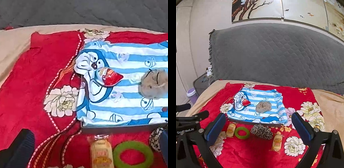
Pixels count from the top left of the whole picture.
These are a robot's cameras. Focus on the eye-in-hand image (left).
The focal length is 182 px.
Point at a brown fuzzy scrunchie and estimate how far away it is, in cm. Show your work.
Pixel: (156, 83)
Edges: (147, 72), (163, 95)
Apparent size = √((163 − 147)² + (95 − 72)²) = 28 px
Physical size ≈ 7.0 cm
Distance from the camera = focal length × physical size ÷ apparent size = 182 × 7.0 ÷ 28 = 45.5 cm
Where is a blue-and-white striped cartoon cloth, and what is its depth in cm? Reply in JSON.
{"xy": [131, 98], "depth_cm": 45.0}
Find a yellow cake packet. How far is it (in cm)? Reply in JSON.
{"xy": [102, 157], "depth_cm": 33.1}
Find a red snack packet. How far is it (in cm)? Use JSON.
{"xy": [109, 77], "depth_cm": 45.2}
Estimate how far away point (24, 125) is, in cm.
38.5
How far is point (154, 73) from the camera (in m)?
0.45
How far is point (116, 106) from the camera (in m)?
0.44
